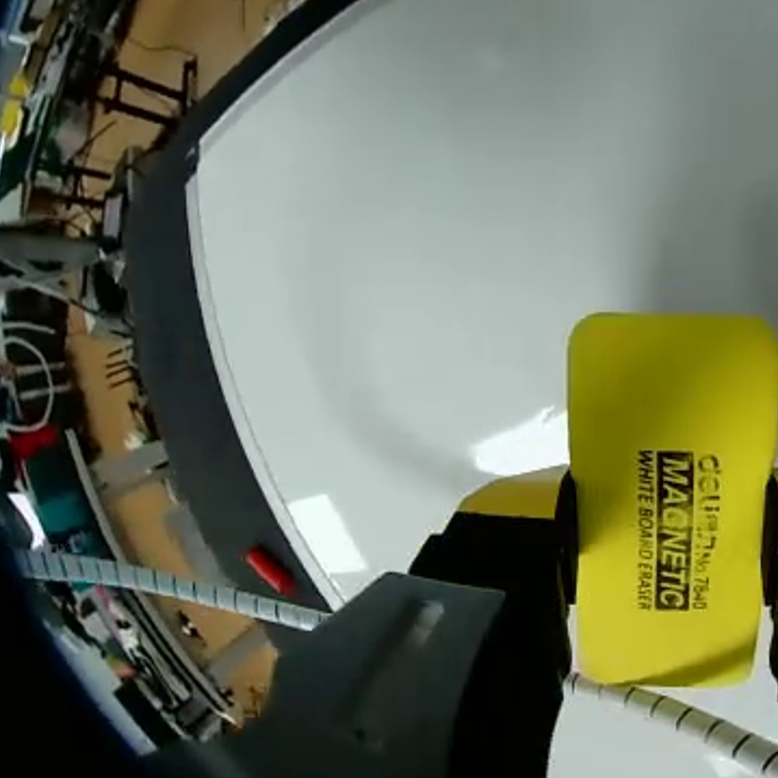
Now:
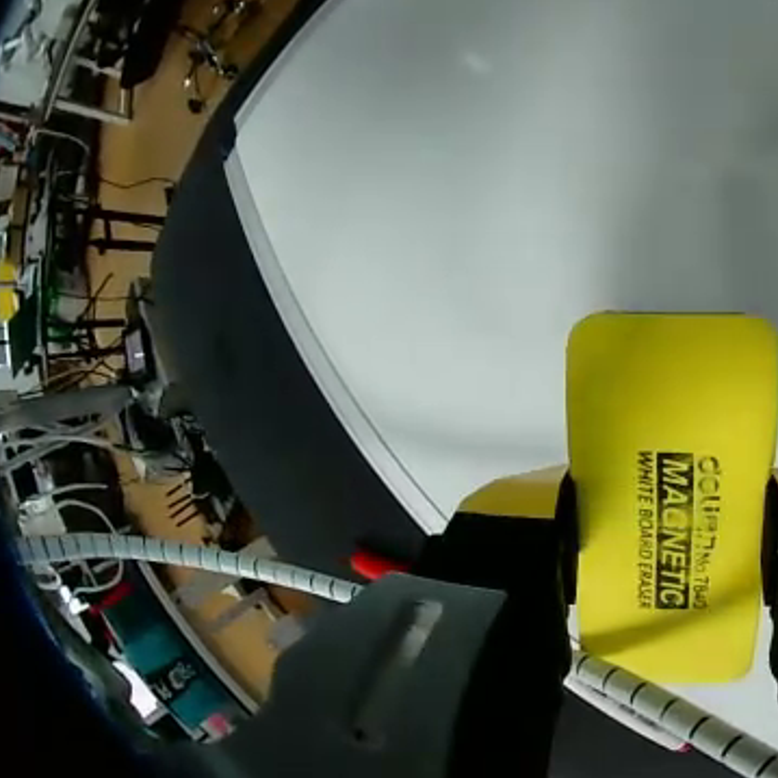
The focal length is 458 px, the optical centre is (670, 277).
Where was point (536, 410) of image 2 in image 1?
[393, 535]
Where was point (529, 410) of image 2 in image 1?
[389, 533]
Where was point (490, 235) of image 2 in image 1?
[374, 399]
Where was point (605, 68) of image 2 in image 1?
[495, 284]
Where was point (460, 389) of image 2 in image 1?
[341, 495]
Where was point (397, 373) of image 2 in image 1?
[297, 460]
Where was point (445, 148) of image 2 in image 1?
[348, 300]
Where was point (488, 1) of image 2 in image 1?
[412, 144]
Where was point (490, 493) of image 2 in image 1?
on the gripper
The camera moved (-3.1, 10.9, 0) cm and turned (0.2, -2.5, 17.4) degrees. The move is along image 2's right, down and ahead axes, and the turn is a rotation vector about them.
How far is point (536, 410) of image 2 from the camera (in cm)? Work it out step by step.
In image 1: (393, 535)
Lens distortion: too large to triangulate
Depth by eye ≈ 17.4 cm
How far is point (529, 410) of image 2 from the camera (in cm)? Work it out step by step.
In image 1: (389, 533)
Lens distortion: too large to triangulate
Depth by eye ≈ 17.4 cm
